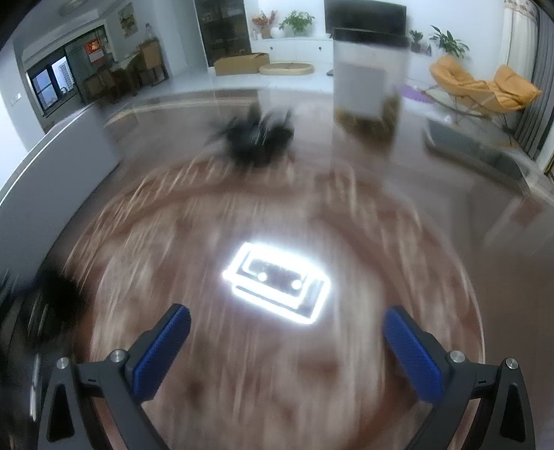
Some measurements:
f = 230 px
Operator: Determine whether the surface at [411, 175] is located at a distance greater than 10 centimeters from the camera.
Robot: yep
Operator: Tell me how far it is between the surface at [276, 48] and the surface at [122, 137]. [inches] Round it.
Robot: ~107 inches
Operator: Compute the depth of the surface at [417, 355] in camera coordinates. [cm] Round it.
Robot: ~7 centimeters
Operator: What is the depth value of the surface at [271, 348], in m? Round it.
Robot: ~0.11 meters
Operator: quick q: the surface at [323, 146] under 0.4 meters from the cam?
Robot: yep
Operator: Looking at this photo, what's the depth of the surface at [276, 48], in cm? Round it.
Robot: ~219 centimeters
